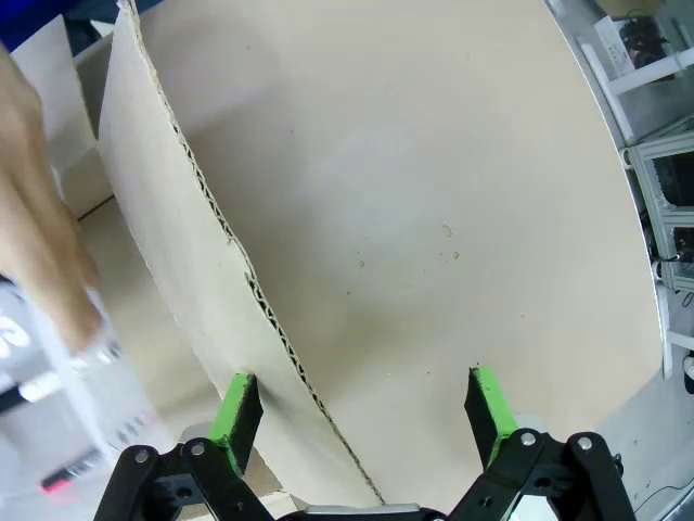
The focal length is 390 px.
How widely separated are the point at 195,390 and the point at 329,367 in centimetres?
11.9

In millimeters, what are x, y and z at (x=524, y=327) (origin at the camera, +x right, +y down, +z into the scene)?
(160, 54, 340)

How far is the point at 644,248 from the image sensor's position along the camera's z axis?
35.2 centimetres

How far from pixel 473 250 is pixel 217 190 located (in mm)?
219

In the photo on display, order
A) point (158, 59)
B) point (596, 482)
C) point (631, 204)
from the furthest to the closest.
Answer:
point (631, 204)
point (158, 59)
point (596, 482)

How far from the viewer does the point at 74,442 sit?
303mm

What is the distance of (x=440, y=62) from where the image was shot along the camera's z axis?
308 mm

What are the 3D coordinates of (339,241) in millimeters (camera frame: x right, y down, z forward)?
(-10, -22, 315)

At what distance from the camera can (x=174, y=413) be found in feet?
1.026

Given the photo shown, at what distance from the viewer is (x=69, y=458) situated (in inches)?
11.97

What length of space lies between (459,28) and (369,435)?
382 millimetres

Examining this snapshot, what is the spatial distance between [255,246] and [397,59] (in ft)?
0.655

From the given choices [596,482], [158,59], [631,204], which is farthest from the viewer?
[631,204]

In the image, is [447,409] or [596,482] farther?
[447,409]

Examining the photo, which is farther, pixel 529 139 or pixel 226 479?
pixel 529 139

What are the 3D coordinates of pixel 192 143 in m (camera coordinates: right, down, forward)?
(-0.131, -0.103, 0.294)

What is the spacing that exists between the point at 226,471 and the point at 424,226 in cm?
26.6

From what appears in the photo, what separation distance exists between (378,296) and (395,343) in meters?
0.043

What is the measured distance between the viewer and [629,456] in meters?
1.304

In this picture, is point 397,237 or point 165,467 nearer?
point 165,467

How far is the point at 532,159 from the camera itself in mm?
325

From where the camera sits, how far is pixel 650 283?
0.357 m

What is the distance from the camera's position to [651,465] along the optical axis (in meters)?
1.337
